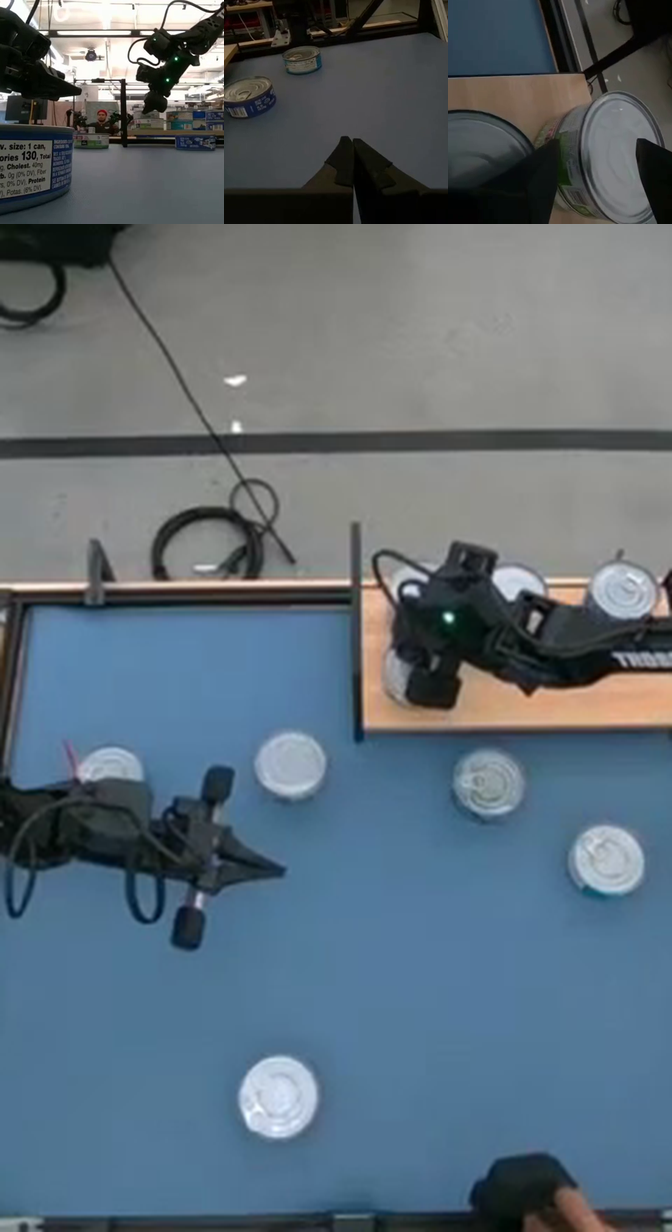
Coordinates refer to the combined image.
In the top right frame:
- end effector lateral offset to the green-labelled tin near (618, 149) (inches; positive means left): -0.5
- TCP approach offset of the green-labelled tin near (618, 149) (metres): 0.014
